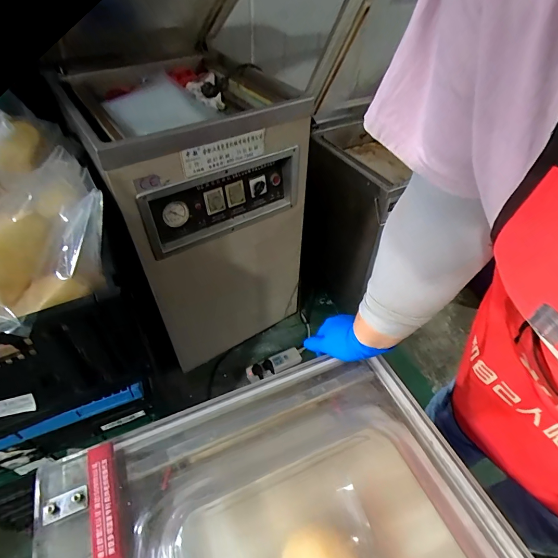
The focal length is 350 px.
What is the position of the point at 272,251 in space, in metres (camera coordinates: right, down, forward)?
(-0.020, -0.086, 1.083)

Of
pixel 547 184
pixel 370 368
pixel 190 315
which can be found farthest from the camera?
pixel 190 315

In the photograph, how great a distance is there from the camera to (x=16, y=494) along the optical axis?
2.297 ft

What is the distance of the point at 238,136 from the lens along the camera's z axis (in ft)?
2.448

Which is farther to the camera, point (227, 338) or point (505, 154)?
point (227, 338)

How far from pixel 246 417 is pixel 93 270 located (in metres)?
0.340

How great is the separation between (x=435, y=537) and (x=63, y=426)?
0.610 m

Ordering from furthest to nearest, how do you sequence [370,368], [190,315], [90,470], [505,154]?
[190,315]
[370,368]
[90,470]
[505,154]

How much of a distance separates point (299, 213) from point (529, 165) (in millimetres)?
862

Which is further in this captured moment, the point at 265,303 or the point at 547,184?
the point at 265,303

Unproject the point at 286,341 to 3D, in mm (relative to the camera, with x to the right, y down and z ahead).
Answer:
(28, 247, 1388)

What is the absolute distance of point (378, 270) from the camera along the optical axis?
0.399 m

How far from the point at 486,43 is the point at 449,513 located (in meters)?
0.440

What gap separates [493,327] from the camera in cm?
53.4

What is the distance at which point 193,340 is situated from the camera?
1119 mm

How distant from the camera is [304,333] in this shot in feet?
4.709

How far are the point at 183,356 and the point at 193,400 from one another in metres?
0.203

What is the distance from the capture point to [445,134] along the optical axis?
24.4 centimetres

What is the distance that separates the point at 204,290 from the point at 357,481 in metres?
0.677

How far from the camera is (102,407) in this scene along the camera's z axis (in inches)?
24.69

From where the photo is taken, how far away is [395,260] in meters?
0.370

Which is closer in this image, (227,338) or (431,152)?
(431,152)

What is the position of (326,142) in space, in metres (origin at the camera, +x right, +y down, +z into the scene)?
(0.161, -0.465, 1.194)
